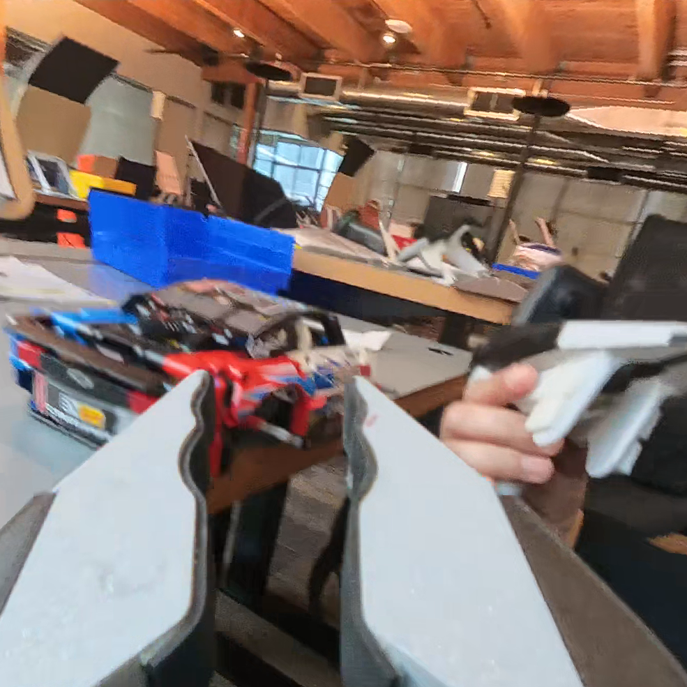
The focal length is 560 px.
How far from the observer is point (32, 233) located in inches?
83.16

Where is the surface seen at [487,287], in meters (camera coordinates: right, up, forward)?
(0.198, 0.071, 0.858)

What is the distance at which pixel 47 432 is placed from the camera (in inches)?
9.83

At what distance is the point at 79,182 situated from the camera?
2481 millimetres

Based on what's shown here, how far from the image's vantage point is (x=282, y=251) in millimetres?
874

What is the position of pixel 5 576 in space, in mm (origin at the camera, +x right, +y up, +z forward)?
(-47, -32, 69)

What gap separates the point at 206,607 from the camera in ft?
0.228

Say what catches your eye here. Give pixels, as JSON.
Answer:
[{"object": "blue bin", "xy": [192, 241]}]

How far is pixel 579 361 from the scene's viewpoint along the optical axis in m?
0.274

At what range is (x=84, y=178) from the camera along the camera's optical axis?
99.28 inches

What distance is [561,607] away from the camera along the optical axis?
7.3 centimetres
